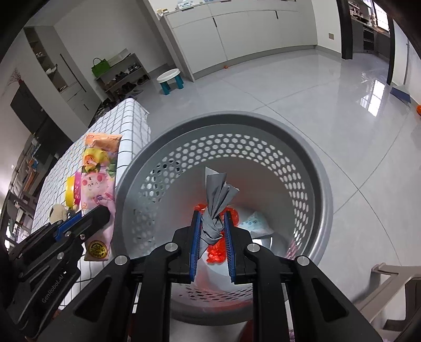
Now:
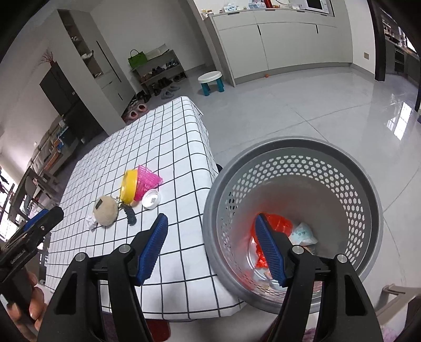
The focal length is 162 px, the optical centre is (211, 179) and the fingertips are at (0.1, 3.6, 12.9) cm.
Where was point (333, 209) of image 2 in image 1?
[280, 193]
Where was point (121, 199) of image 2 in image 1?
[66, 204]
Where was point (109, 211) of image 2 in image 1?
[59, 218]
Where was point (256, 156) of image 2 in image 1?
[176, 137]
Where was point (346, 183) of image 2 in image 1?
[287, 162]
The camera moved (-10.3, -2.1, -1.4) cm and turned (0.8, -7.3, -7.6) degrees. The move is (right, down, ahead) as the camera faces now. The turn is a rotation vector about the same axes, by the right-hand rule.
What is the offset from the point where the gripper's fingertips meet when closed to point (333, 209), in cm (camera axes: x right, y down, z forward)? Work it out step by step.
Match in image 1: (280, 193)
Lens distortion: too large to triangulate
Depth ≈ 25.0 cm
Right of the camera ≈ 24.2 cm
Down from the camera ≈ 5.8 cm
Offset = (right, down, depth) − fingertips = (24.2, 5.8, 25.0) − (0.1, 3.6, 12.9) = (24.1, 2.2, 12.1) cm
Between the fingers? no
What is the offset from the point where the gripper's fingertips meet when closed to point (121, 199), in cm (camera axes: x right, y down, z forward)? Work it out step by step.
Match in image 1: (66, 204)
Lens distortion: too large to triangulate
Depth ≈ 30.3 cm
Right of the camera ≈ -19.0 cm
Down from the camera ≈ 4.1 cm
Offset = (right, down, depth) − fingertips = (-19.0, 4.1, 30.3) − (0.1, 3.6, 12.9) = (-19.1, 0.5, 17.4) cm
Between the fingers? no
